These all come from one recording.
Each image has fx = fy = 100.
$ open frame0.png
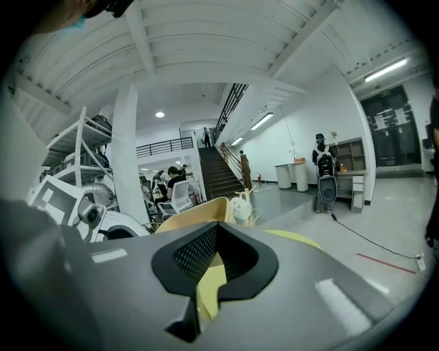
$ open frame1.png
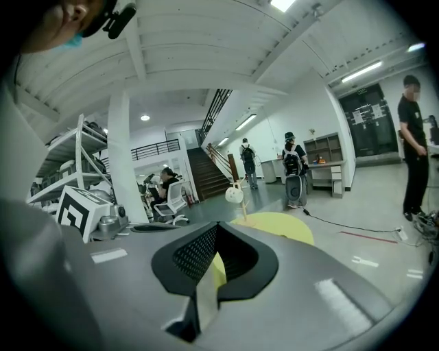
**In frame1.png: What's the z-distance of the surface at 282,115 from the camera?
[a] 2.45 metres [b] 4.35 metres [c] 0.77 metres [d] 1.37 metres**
a

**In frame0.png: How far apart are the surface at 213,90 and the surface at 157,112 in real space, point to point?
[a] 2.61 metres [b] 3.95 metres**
b

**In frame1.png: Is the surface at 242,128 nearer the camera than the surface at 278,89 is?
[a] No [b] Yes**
a

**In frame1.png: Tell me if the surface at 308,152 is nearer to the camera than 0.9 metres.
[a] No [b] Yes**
a

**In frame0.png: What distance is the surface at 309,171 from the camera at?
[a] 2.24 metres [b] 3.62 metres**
a

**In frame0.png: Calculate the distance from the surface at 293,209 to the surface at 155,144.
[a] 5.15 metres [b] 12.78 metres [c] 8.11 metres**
c

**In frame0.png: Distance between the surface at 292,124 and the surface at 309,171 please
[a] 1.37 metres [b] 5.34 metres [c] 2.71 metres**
a

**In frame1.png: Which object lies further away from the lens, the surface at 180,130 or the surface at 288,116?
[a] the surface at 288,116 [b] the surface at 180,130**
b

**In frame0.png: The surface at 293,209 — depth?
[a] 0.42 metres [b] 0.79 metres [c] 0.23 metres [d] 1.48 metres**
d

